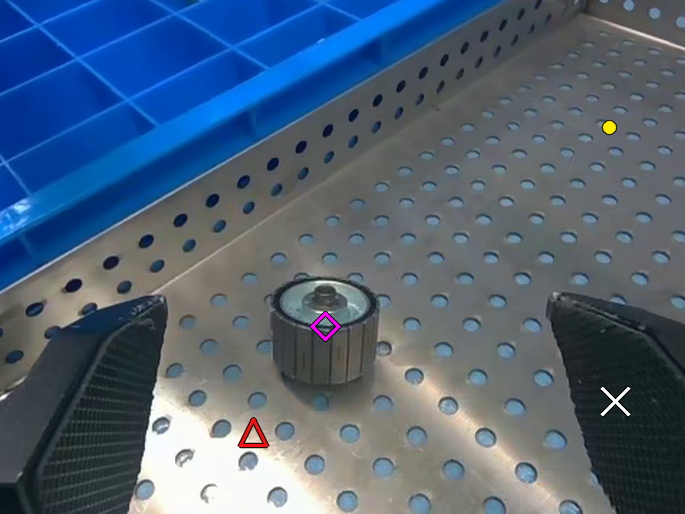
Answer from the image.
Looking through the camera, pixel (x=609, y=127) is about 0.316 metres away.
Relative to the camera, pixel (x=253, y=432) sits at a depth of 0.203 metres.
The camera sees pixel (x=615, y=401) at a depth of 0.087 metres.
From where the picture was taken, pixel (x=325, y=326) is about 0.195 metres away.
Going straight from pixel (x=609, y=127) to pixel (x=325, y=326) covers 0.213 metres.
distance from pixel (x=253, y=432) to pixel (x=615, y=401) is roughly 0.143 metres
